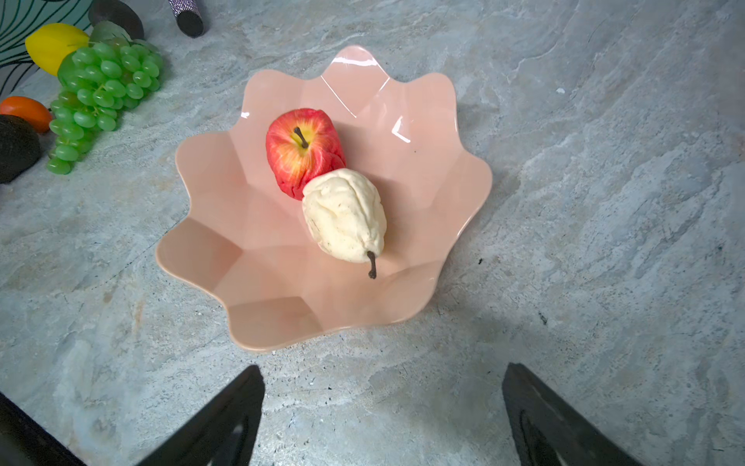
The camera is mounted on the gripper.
(1) When resizing the outline of the fruit bowl @ (241, 248) to match the cream wrinkled plastic pear, would a scale factor above 1 be an error?
Solution: yes
(2) Should I tell someone to clear more table space for the fruit bowl @ (241, 248) than for the cream wrinkled plastic pear?
Solution: yes
